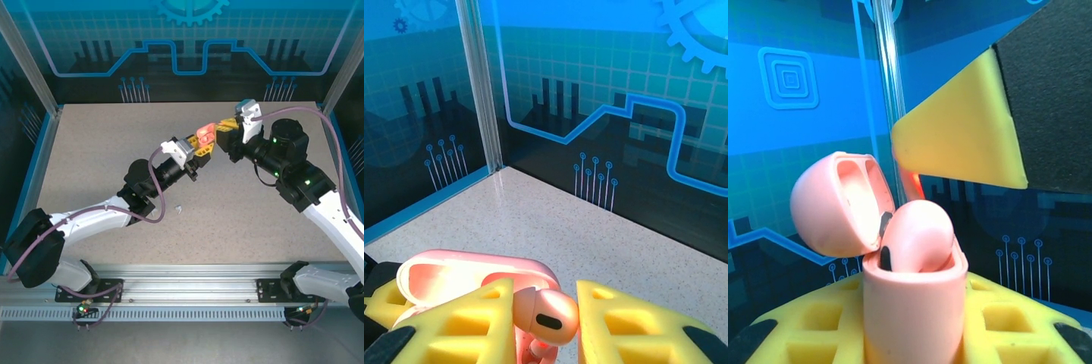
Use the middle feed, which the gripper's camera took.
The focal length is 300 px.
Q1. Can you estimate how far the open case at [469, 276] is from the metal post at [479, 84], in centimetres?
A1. 81.3 cm

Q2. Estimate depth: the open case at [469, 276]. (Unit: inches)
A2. 4.0 in

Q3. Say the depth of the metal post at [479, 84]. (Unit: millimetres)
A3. 836 mm

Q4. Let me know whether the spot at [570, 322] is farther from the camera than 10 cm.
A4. no

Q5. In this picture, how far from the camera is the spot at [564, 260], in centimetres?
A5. 61.4 cm

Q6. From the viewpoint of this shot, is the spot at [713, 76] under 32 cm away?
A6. no

